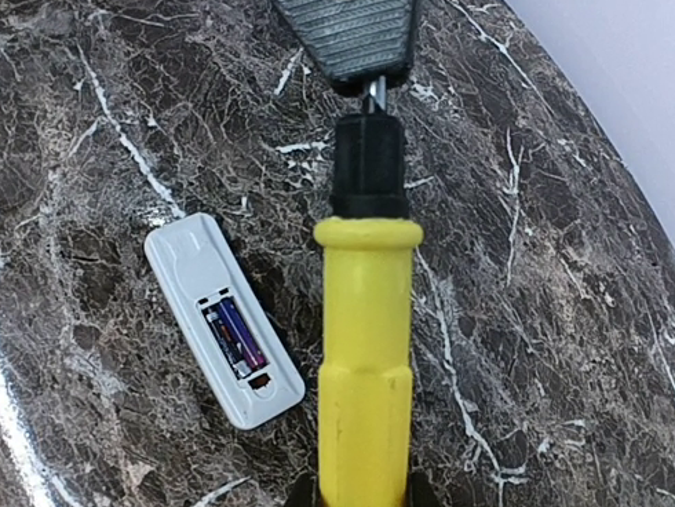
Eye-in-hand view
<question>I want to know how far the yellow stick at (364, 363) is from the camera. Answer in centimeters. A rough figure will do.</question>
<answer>8 cm</answer>
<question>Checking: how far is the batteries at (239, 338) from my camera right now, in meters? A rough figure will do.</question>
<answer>0.26 m</answer>
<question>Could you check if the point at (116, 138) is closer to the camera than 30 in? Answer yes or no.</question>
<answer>yes</answer>
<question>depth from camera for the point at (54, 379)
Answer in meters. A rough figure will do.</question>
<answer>0.24 m</answer>
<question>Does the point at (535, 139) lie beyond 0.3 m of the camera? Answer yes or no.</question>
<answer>yes</answer>
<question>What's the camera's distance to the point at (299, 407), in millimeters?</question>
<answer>277 mm</answer>
